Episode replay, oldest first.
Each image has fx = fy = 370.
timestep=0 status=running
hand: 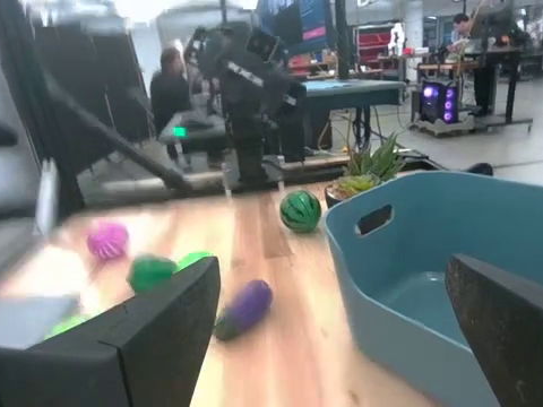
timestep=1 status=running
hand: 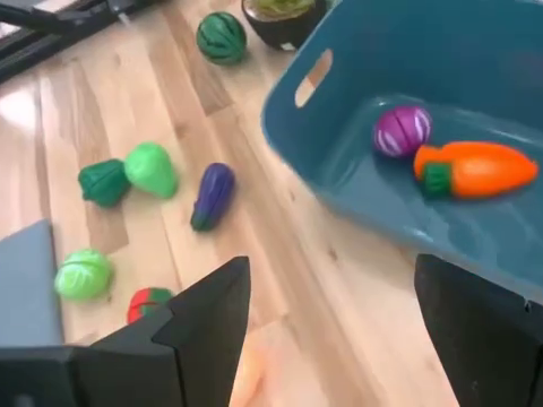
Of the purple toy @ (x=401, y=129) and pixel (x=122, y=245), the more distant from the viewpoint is pixel (x=122, y=245).
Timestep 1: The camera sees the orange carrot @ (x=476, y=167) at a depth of 296 mm.
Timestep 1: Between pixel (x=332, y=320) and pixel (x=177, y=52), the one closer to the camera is pixel (x=332, y=320).
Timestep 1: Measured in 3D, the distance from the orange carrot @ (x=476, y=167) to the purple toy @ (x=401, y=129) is 72 mm.
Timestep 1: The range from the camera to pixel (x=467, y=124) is 348 mm.
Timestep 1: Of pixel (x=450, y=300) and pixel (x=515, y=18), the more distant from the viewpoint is pixel (x=515, y=18).
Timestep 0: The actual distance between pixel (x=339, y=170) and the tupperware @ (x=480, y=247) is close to 446 mm.
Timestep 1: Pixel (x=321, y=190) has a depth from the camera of 283 mm.
